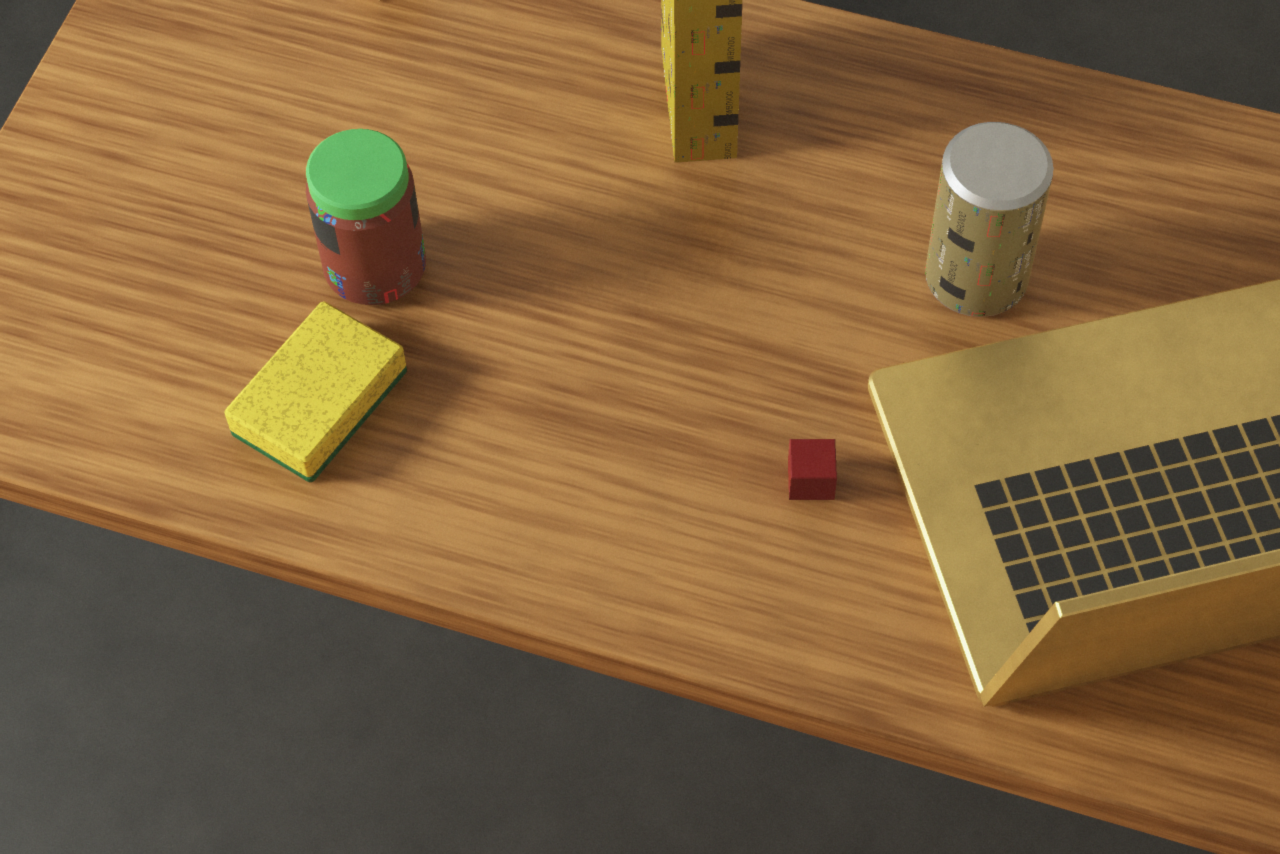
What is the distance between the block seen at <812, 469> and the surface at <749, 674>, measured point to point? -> 0.13 m
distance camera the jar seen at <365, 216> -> 1.42 m
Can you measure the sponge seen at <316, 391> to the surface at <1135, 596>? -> 0.54 m
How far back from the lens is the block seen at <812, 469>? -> 1.41 m
